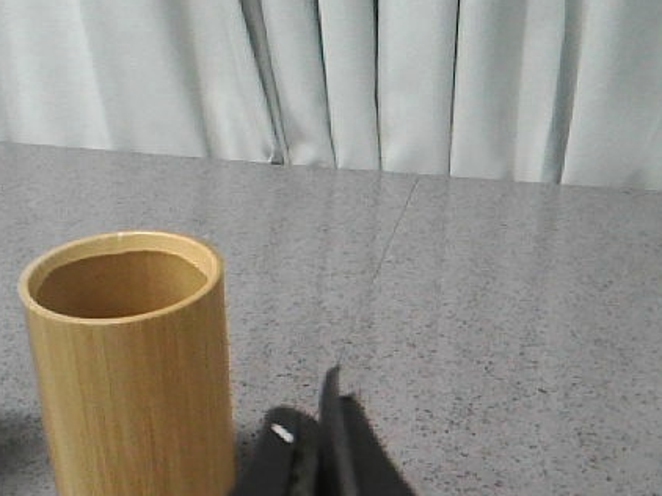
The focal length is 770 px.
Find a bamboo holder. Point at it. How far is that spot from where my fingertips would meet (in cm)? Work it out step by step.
Where the fingertips would meet: at (320, 464), depth: about 11.7 cm
Bamboo holder: at (143, 399), depth: about 29.9 cm
Forward = object depth - fingertip depth = 29.9 - 11.7 = 18.2 cm
Right of the fingertips: about -6.4 cm
Down from the fingertips: about 2.5 cm
Distance = sqrt(forward^2 + right^2 + down^2) = sqrt(18.2^2 + (-6.4)^2 + 2.5^2) = 19.5 cm
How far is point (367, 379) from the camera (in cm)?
47.1
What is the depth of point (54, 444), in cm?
32.7
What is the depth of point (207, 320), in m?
0.31
